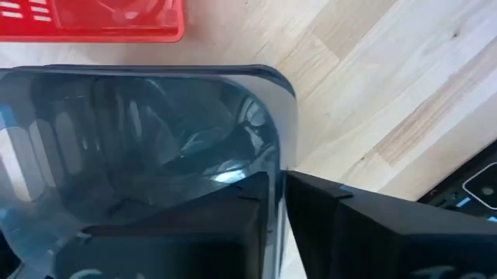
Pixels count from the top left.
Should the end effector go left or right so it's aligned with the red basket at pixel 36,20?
left
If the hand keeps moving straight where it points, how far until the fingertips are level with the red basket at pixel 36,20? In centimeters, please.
approximately 15.4 cm
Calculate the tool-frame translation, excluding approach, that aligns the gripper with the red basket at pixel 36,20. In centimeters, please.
left: 20.5 cm / up: 8.2 cm
